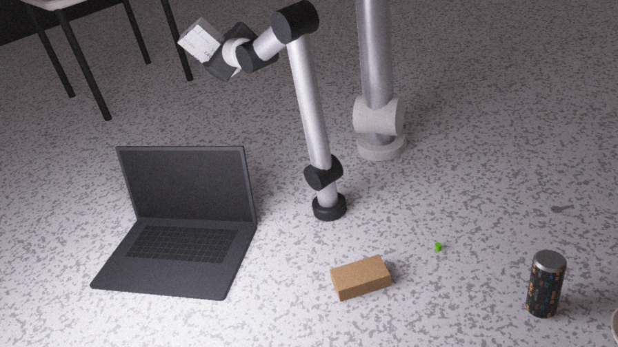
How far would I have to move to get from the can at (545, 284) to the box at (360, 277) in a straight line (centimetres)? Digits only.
34.4

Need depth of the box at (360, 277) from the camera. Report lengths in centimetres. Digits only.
99.5

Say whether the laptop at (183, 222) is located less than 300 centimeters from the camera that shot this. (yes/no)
yes

